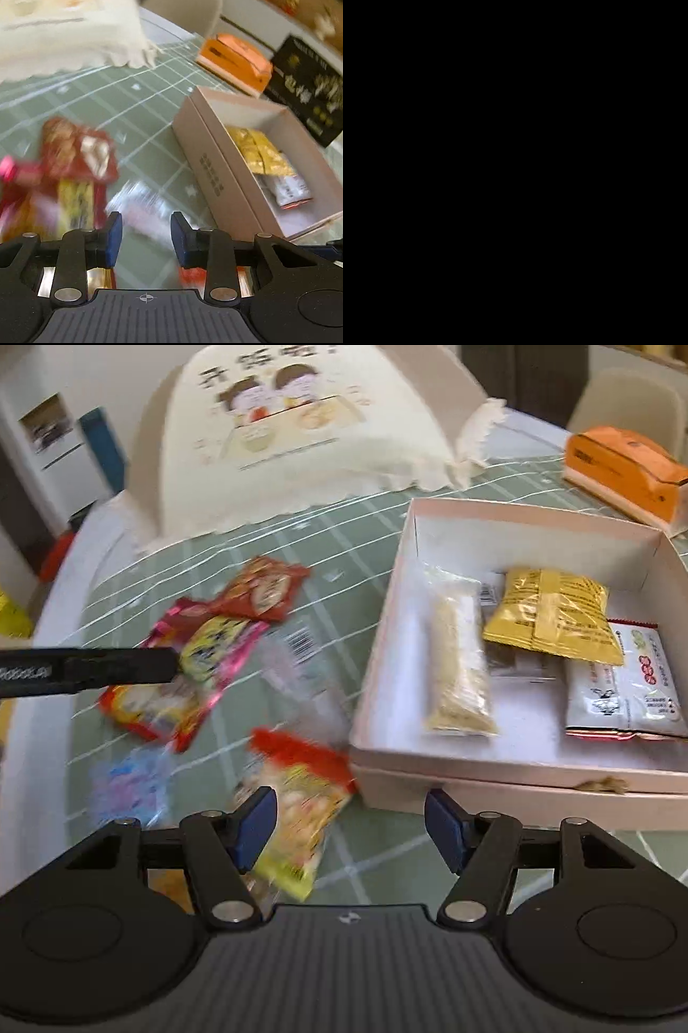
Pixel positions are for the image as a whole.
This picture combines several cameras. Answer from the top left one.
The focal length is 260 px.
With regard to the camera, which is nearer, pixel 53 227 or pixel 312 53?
pixel 53 227

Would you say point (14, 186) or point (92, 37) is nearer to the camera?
point (14, 186)

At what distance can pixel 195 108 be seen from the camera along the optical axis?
303 millimetres

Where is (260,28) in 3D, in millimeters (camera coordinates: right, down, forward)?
(461, -695, 1120)

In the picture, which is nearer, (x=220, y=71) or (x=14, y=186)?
(x=14, y=186)

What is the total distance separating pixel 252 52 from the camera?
0.493 m

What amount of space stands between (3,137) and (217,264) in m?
0.232

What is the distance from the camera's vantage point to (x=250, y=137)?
0.334 metres

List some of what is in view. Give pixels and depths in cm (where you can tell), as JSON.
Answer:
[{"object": "pink-edged packet", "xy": [39, 207], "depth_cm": 17.6}, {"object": "red packet", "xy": [78, 147], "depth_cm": 23.3}, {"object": "clear packet", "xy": [145, 207]}]

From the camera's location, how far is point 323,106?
0.514 meters

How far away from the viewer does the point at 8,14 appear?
23.4cm

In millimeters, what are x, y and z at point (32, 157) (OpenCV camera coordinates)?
(-128, -12, 219)

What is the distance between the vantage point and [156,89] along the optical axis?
0.382 metres

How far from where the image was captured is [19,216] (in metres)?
0.165

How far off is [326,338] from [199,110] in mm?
273

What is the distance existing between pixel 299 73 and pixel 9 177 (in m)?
0.586

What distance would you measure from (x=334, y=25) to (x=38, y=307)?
5.343ft

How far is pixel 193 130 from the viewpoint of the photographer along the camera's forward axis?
303 millimetres
